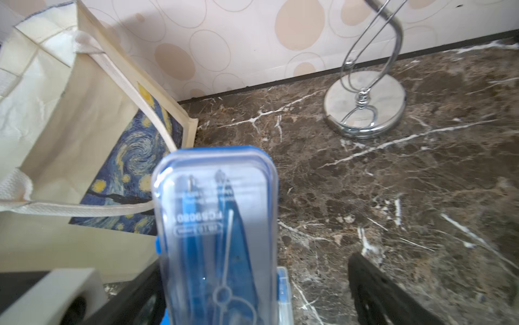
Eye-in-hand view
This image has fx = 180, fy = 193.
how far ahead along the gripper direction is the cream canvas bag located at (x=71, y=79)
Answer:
Still 0.147 m.
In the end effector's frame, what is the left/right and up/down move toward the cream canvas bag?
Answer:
0.204 m to the left and 0.074 m up, then it's aligned.
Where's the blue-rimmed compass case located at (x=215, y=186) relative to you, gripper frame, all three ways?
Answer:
It's 0.017 m to the left, 0.049 m up and 0.005 m back.
